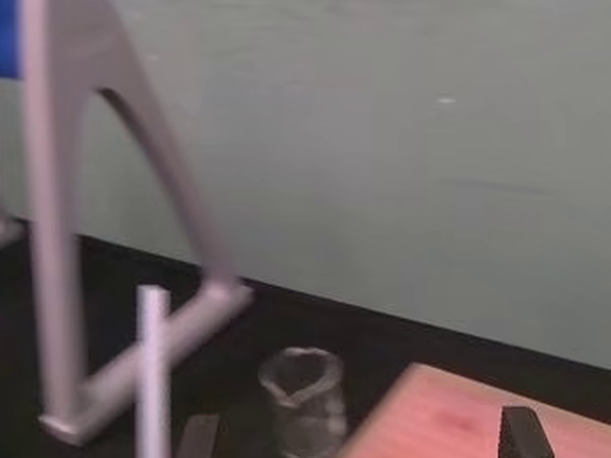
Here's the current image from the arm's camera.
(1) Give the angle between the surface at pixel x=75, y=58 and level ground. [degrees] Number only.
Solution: 90
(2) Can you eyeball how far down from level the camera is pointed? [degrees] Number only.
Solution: 29
